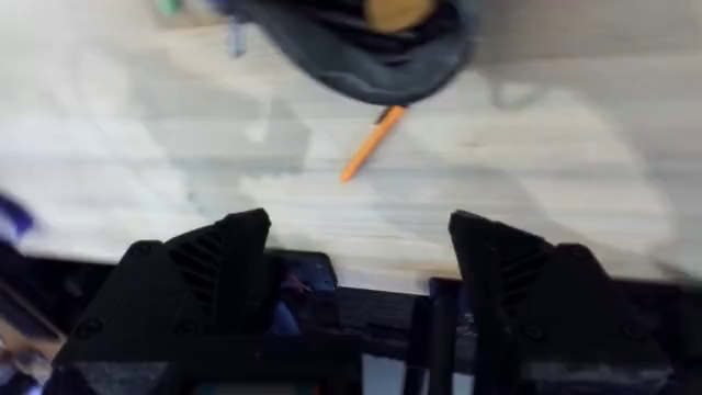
Query: Can you tell if point (381, 259) is closer to the camera than point (167, 38)? (Y/N)
Result: N
Query: What's the depth of point (139, 116) in this frame in cm? Just the number.
Result: 43.1
Query: Depth of point (292, 173) minus depth of point (680, 109) in cm? Just the number.
Result: 14.8
Query: How far does point (113, 58) lie from the point of view of this shot in cm? Just the number.
Result: 38.5
Query: Estimate the distance from the camera to point (68, 46). (in cm) Just the number.
Result: 39.0
